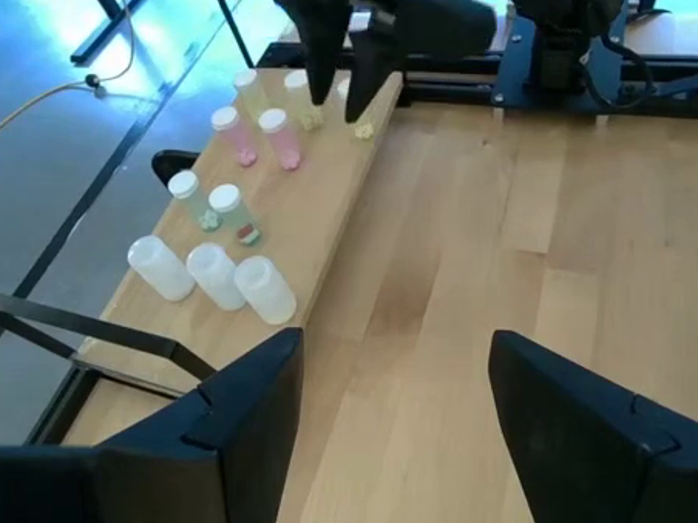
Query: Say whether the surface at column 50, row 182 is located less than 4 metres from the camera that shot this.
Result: yes
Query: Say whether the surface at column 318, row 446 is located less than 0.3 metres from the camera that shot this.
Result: no
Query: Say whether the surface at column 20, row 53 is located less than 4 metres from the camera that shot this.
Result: yes
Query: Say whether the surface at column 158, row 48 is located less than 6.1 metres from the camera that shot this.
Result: yes
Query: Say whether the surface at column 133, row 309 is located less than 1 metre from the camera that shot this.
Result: yes
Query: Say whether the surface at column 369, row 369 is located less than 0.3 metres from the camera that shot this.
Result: no
